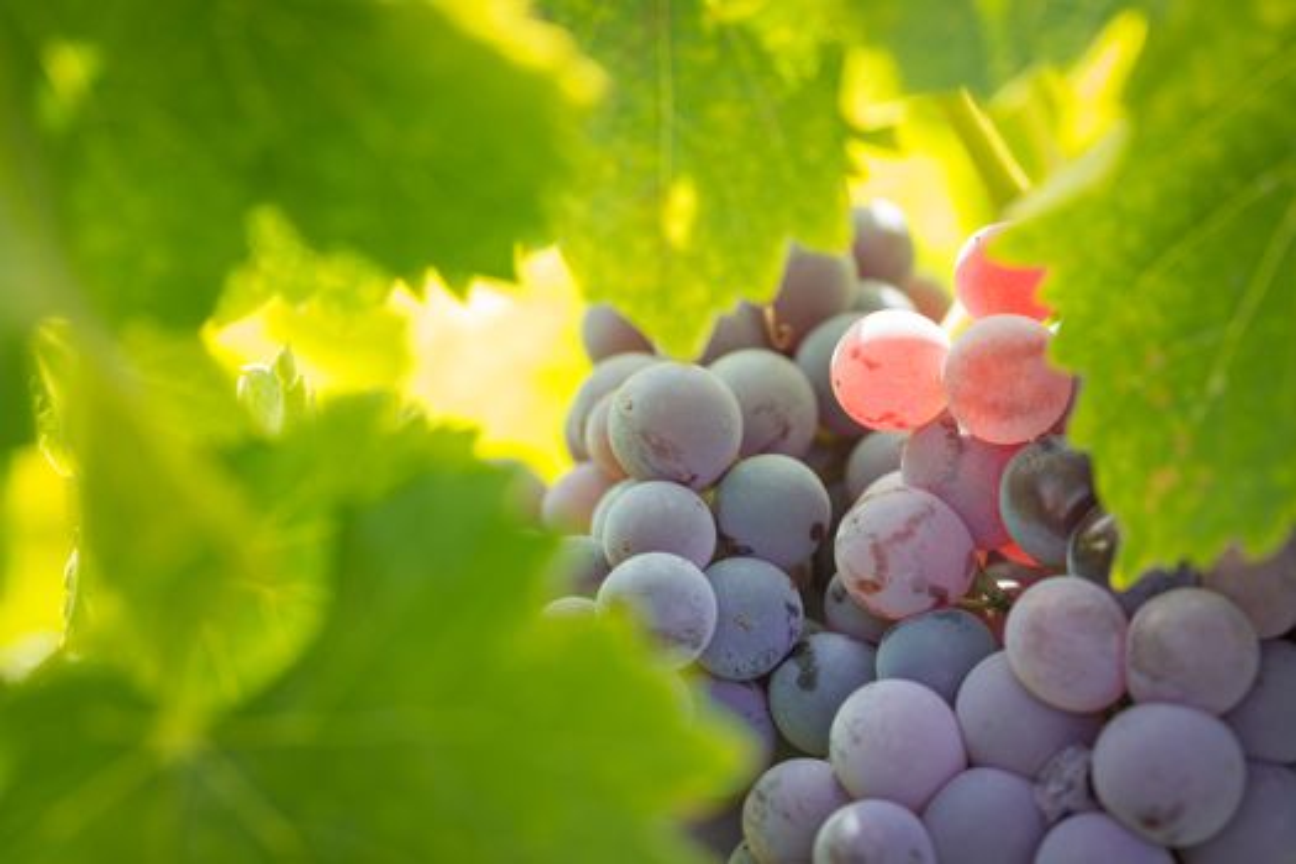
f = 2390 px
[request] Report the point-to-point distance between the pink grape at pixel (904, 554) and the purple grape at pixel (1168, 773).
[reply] 38 mm
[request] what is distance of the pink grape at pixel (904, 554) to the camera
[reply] 255 mm
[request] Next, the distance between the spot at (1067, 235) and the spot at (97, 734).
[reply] 98 mm
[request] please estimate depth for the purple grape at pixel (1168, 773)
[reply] 233 mm
